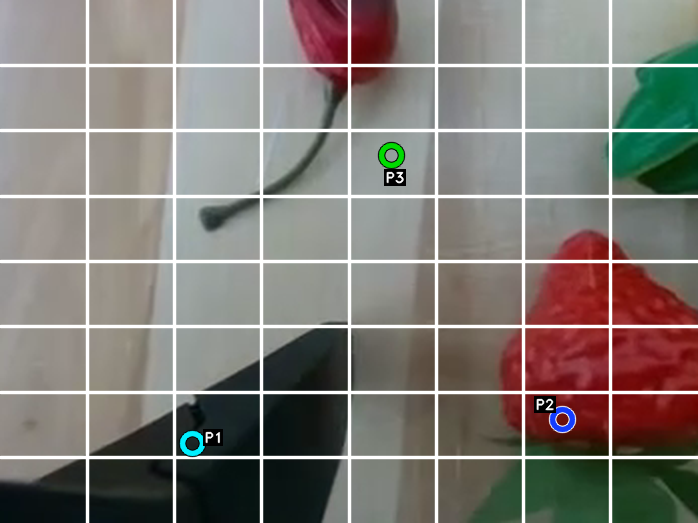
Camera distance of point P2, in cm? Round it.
9 cm

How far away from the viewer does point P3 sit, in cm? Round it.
11 cm

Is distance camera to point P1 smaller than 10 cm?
yes

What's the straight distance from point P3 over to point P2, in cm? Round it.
5 cm

